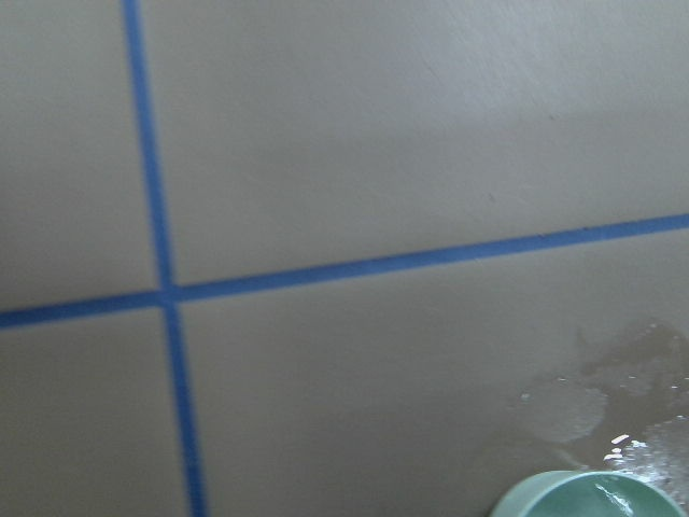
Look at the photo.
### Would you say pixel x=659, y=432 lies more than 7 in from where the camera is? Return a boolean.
True

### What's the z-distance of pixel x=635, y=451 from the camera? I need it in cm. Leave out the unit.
31.1

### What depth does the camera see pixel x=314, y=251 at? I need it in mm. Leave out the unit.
300

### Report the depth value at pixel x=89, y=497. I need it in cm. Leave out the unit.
26.6

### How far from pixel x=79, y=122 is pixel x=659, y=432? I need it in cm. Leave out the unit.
40.2

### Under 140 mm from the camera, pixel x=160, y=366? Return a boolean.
False

